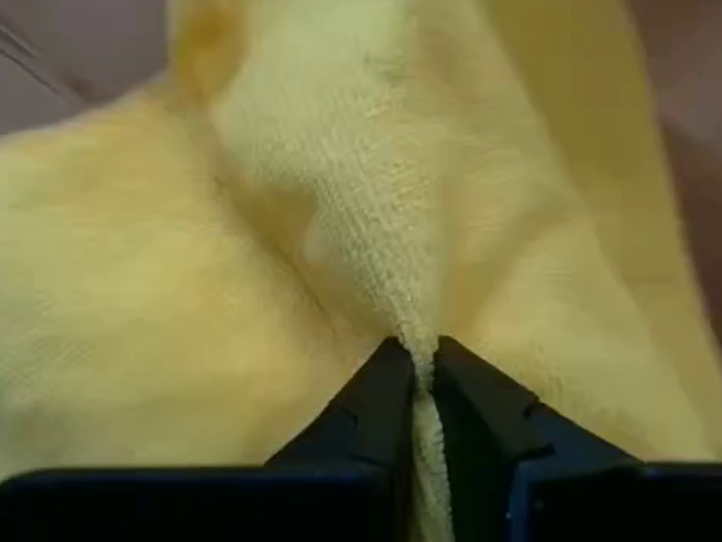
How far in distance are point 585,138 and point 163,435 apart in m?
0.137

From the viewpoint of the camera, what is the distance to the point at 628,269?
0.491 ft

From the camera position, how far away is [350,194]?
106mm

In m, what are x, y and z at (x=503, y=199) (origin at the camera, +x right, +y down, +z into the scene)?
(0.034, -0.017, 0.122)

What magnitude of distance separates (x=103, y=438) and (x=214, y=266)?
0.157 ft

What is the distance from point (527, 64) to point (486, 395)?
10.1 centimetres

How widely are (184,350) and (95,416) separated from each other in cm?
2.5

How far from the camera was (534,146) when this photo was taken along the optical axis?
128mm

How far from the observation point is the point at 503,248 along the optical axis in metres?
0.120

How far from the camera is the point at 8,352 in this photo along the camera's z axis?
121mm

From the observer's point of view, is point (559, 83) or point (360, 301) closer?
point (360, 301)

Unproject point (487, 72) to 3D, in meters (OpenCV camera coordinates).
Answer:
(0.031, -0.048, 0.123)

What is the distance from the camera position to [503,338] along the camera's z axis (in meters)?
0.114

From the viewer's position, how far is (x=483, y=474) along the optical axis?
0.069m

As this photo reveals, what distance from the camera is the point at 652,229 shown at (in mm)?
153

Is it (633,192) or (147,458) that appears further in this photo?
(633,192)

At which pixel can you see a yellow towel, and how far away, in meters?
(336, 239), 0.108 meters
